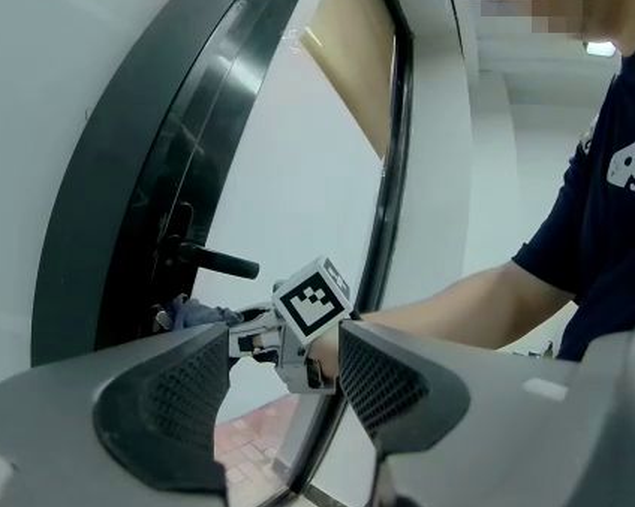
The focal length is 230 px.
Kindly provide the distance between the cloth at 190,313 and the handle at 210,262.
77 millimetres.
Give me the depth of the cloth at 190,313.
257 millimetres.
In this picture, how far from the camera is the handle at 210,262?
242 millimetres.
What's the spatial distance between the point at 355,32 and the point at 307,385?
895 millimetres.
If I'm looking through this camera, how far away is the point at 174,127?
180 millimetres.
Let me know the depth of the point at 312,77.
408 millimetres.
